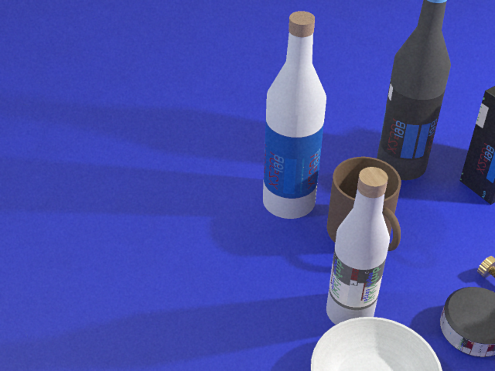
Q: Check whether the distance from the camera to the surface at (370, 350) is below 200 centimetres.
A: yes
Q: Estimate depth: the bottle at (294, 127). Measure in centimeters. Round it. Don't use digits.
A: ninety-six centimetres
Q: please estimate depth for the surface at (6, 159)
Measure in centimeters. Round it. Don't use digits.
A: one hundred sixteen centimetres
